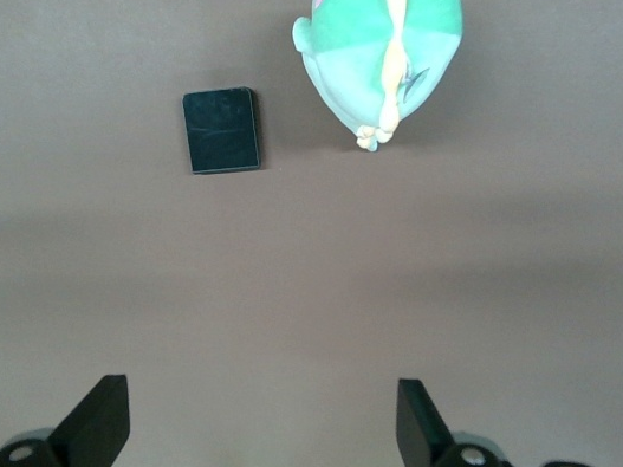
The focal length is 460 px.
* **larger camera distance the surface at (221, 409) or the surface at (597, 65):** The surface at (221, 409)
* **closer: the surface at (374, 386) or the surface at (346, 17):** The surface at (346, 17)
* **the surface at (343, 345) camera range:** 55.0 cm
